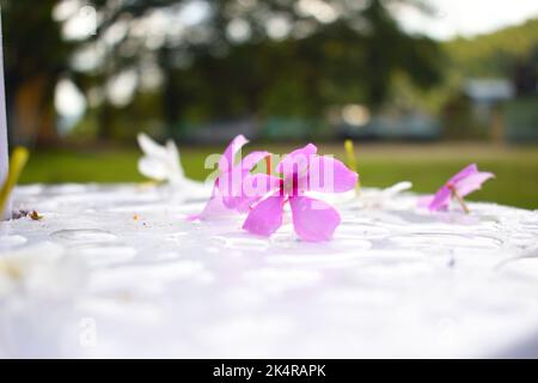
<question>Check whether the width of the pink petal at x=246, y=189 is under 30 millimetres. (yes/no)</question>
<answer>Yes.</answer>
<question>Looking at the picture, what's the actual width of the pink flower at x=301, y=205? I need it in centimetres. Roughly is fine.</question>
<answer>4</answer>
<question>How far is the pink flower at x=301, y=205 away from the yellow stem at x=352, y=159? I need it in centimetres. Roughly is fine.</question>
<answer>6</answer>
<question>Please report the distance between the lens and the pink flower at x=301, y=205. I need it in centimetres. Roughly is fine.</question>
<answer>30</answer>
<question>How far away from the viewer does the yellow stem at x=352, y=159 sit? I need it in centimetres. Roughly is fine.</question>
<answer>36</answer>
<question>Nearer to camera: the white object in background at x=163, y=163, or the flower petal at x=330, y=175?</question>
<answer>flower petal</answer>
